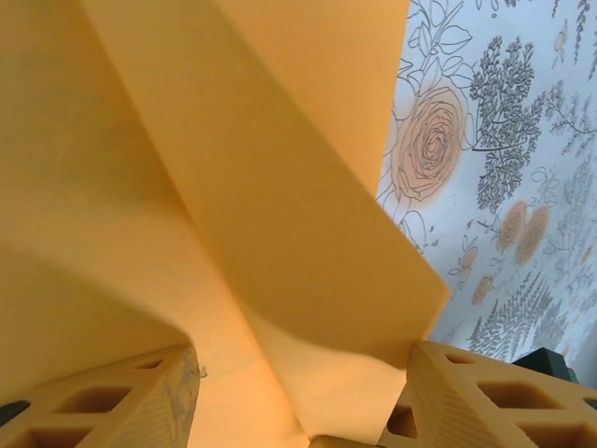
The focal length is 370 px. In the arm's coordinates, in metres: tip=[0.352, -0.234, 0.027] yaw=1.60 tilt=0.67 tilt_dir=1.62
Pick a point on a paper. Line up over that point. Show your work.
Paper: at (233, 187)
Where the gripper would land: (290, 350)
Offset right in the picture ≈ -0.009 m
Offset up in the picture ≈ 0.046 m
Picture right, in the arm's axes = (cos(yaw), sin(yaw)) = (cos(1.60), sin(1.60)) = (-0.029, 1.000)
Picture up, in the arm's axes = (-sin(yaw), cos(yaw)) = (-1.000, -0.029)
Move = offset right × picture right + offset up × picture up = -0.009 × (-0.029, 1.000) + 0.046 × (-1.000, -0.029) = (-0.046, -0.010) m
New position = tip + move = (0.352, -0.234) + (-0.046, -0.010) = (0.306, -0.244) m
Distance to move = √((-0.046)² + (-0.010)²) = 0.047 m
Lined up before moving (within 0.02 m)? 0.047 ≥ 0.02, so no
